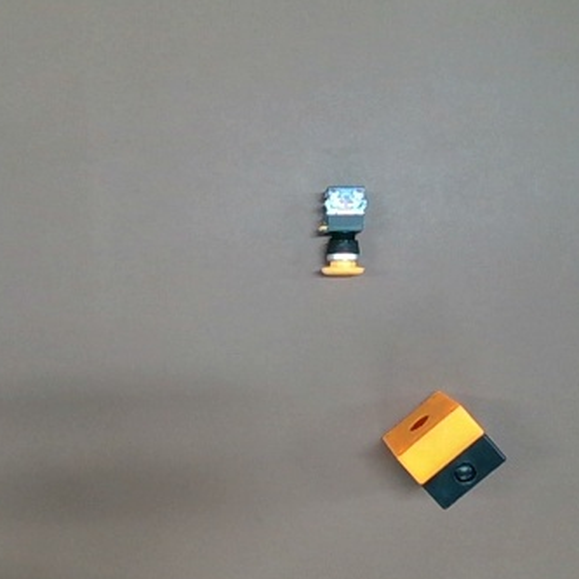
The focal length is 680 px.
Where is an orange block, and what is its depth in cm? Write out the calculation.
Location: (432, 437)
Endpoints: (400, 463), (464, 409)
Size in pixels = √((464 − 400)² + (463 − 409)²) = 84 px
True size ≈ 7.1 cm
Distance = focal length × true size / size in pixels = 680 × 7.1 / 84 = 57.5 cm
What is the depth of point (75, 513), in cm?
68.0
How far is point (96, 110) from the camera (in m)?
0.617
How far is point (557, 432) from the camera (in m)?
0.648
